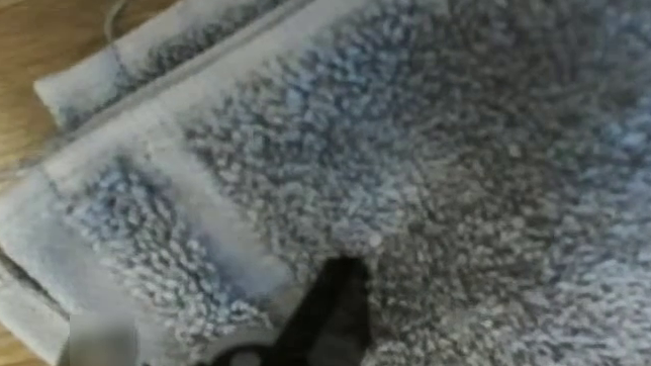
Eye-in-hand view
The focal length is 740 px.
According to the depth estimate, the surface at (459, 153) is 14 centimetres from the camera.
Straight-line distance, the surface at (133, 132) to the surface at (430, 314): 7 centimetres.
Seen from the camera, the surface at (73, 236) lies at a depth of 15 centimetres.
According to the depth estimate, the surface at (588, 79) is 13 centimetres from the camera.
